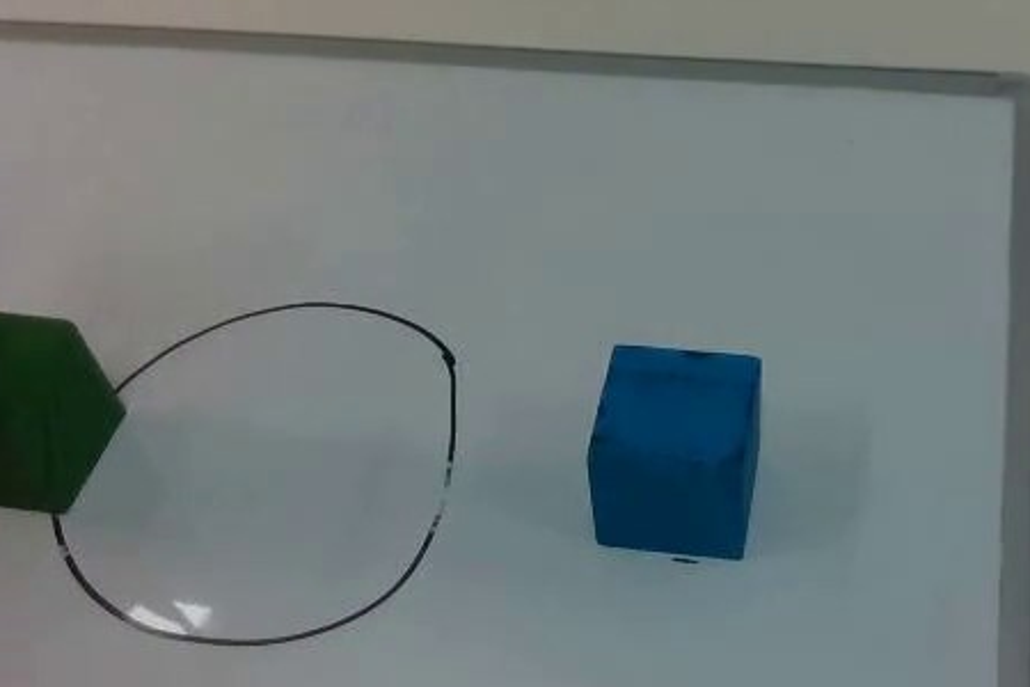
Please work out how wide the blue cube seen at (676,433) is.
Roughly 53 millimetres.
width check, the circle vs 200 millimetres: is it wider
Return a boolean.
false
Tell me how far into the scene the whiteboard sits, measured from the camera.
About 592 millimetres from the camera.
